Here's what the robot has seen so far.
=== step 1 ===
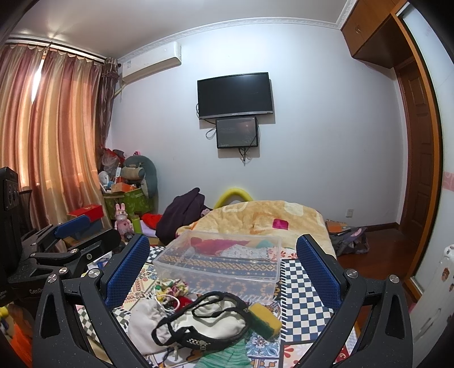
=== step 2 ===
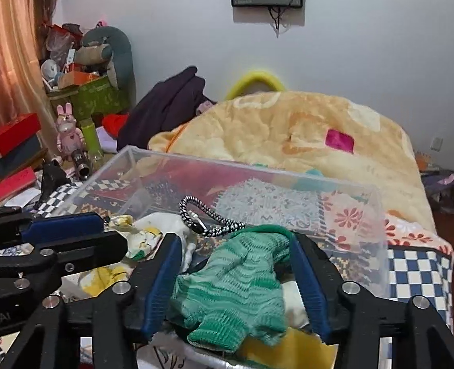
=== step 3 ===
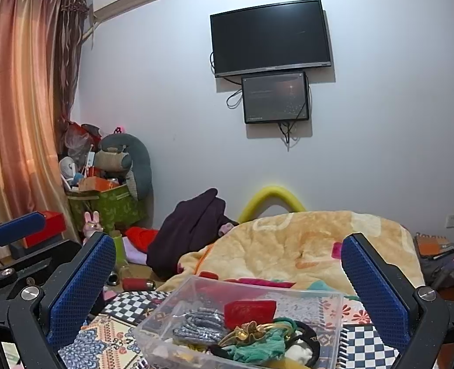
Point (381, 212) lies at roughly 5.0 ft from the camera.
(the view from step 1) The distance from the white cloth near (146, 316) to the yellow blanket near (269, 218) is 2.6 ft.
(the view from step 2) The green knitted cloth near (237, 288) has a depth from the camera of 0.4 ft.
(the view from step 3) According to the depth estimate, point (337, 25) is 4.4 ft from the camera.
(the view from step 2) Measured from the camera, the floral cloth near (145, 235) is 0.6 ft away.
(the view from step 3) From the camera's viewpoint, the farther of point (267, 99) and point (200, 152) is point (200, 152).
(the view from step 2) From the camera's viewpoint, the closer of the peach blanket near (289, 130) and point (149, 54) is the peach blanket near (289, 130).
